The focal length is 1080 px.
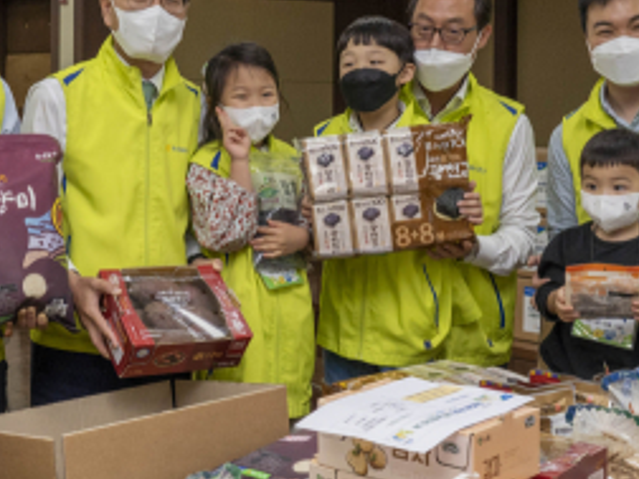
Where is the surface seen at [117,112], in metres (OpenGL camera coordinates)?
(-0.46, 0.29, -2.42)

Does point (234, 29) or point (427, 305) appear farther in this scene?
point (234, 29)

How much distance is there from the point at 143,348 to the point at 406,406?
0.62 meters

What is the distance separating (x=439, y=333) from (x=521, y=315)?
2008 millimetres

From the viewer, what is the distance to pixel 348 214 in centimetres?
247

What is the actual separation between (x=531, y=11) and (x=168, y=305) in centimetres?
594

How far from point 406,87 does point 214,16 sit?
18.1ft

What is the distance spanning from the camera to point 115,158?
2.40 metres

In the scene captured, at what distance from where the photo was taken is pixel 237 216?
2.43 m

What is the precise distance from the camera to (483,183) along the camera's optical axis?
8.89ft

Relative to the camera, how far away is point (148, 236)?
2.41m

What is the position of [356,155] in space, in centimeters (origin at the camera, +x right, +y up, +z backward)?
(8, 19, -247)

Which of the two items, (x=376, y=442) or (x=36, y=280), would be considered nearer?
(x=376, y=442)

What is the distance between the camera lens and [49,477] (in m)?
1.71

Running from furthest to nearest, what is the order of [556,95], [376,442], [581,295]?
1. [556,95]
2. [581,295]
3. [376,442]

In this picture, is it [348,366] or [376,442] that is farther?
[348,366]

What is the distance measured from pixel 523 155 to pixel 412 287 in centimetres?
44

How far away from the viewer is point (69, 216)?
7.90ft

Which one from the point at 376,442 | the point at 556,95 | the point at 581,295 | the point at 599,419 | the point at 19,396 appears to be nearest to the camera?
the point at 376,442

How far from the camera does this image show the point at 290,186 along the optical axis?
8.40ft

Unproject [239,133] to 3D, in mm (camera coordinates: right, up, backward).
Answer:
(-188, 250, -2521)

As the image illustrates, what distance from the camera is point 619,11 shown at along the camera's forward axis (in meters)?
2.60

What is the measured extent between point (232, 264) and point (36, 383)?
56 centimetres
